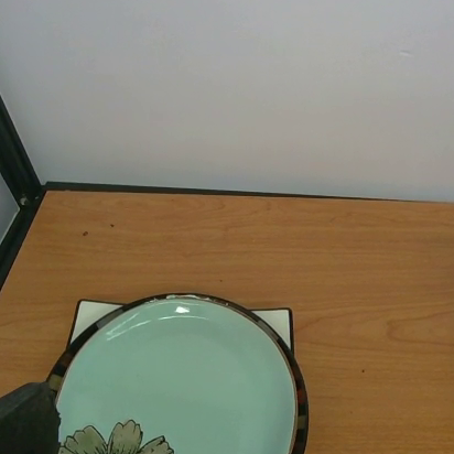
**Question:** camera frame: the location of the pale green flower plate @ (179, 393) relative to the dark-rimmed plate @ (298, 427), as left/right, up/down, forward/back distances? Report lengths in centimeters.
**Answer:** 10.0 to the left / 1.6 up / 3.1 forward

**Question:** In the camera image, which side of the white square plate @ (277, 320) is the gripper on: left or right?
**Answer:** left

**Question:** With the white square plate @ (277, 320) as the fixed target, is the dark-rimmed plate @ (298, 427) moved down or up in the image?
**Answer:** up

